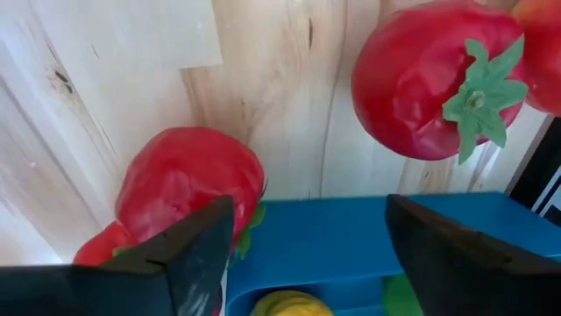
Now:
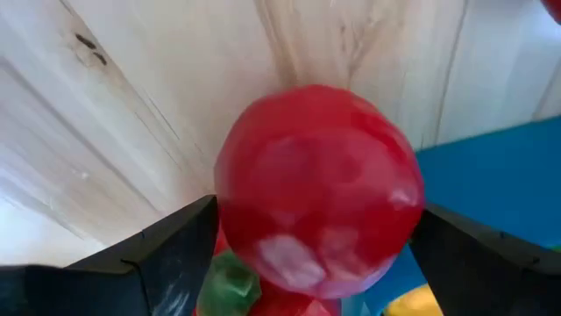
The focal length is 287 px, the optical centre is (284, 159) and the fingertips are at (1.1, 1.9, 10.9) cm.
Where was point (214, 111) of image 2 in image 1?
[144, 139]
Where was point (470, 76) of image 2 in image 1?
[342, 151]
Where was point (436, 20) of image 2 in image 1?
[310, 110]
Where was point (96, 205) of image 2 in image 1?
[36, 190]
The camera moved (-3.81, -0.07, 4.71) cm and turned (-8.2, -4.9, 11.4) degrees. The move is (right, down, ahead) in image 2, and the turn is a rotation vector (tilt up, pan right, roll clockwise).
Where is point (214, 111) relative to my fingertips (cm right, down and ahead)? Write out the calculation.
Same point in image 1: (144, 139)
Lens distortion: small
With the camera's turn undone = (144, 139) rotated by (8.2, 4.9, -11.4) degrees = (166, 124)
Disparity in x = 166 - 214 = -48 px
Pixels from centre = 166 - 284 = -118 px
Depth = (focal length · move right - pixels from centre · move ahead) / disparity = (287 · (-3.81) - (-118) · 4.71) / (-48) = (-1093.47 - (-555.78)) / (-48) = -537.69 / (-48) = 11.2 cm
Right of the camera = (x - centre x) · depth / focal length = (214 - 284) · 11.2 / 287 = -2.7 cm
Down from the camera = (y - centre y) · depth / focal length = (111 - 159) · 11.2 / 287 = -1.9 cm
Offset = (right, down, depth) - fingertips = (-2.7, -1.9, 11.2) - (1.1, 1.9, 10.9) = (-3.8, -3.8, 0.3) cm
Between the fingers? no
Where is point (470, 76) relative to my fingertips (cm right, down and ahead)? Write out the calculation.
Same point in image 1: (342, 151)
Lens distortion: small
With the camera's turn undone = (342, 151) rotated by (8.2, 4.9, -11.4) degrees = (362, 95)
Disparity in x = 362 - 470 = -108 px
Pixels from centre = 362 - 284 = 78 px
Depth = (focal length · move right - pixels from centre · move ahead) / disparity = (287 · (-3.81) - 78 · 4.71) / (-108) = (-1093.47 - 367.38) / (-108) = -1460.85 / (-108) = 13.5 cm
Right of the camera ≈ 8.9 cm
Down from the camera ≈ -3.9 cm
Offset = (right, down, depth) - fingertips = (8.9, -3.9, 13.5) - (1.1, 1.9, 10.9) = (7.8, -5.8, 2.6) cm
Between the fingers? no
